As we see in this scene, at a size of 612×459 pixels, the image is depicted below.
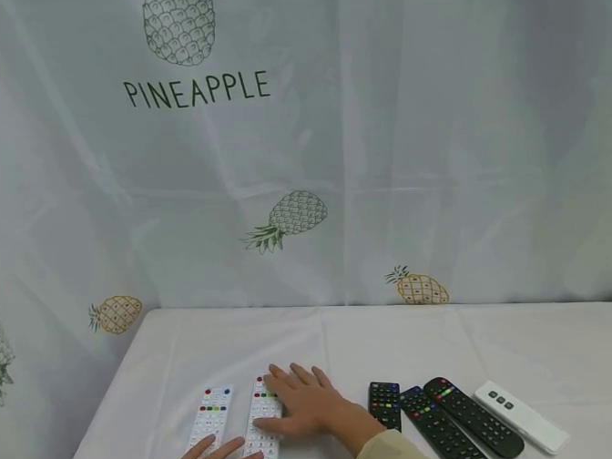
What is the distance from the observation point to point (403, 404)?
0.59 m

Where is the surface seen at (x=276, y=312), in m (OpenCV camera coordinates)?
(-0.059, 0.184, 0.815)

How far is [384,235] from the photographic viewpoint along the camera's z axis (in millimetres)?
688

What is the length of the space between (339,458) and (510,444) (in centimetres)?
22.9

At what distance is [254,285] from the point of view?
775 mm

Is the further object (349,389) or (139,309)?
(139,309)

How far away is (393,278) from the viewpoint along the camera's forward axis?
752mm

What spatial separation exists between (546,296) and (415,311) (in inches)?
9.74

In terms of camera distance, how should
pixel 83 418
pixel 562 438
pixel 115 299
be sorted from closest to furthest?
pixel 562 438 → pixel 83 418 → pixel 115 299

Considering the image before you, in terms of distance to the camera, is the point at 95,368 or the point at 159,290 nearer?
the point at 95,368

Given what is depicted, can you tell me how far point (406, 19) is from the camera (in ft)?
1.56

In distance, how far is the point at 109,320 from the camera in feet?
2.49

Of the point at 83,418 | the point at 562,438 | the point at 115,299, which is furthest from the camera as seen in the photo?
the point at 115,299

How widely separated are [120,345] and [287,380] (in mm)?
369

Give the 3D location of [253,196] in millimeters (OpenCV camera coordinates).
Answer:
(-81, -54, 643)

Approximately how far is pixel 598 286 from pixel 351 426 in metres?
0.56

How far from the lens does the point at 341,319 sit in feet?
2.53

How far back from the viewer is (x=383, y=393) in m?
0.61

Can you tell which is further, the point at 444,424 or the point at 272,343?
the point at 272,343

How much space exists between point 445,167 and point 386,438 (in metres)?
0.40

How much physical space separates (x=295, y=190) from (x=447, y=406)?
0.42m

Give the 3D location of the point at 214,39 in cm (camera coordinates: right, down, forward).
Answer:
(-10.6, -24.4, 50.3)

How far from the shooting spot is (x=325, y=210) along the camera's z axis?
2.186 ft
